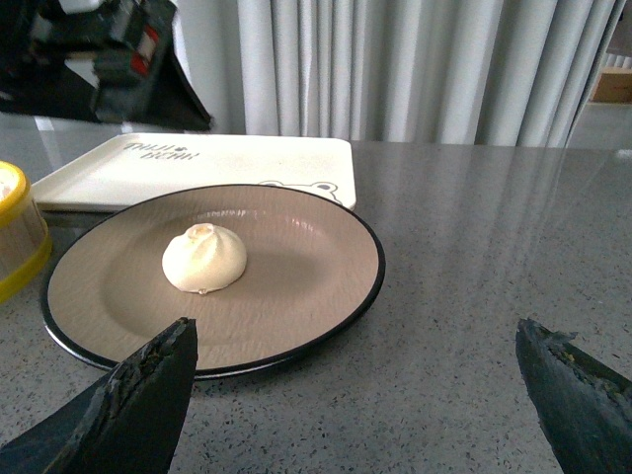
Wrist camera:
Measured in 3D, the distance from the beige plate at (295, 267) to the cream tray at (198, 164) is 337 millimeters.
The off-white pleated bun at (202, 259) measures 58 millimeters across.
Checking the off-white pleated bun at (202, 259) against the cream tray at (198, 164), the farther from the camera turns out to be the cream tray.
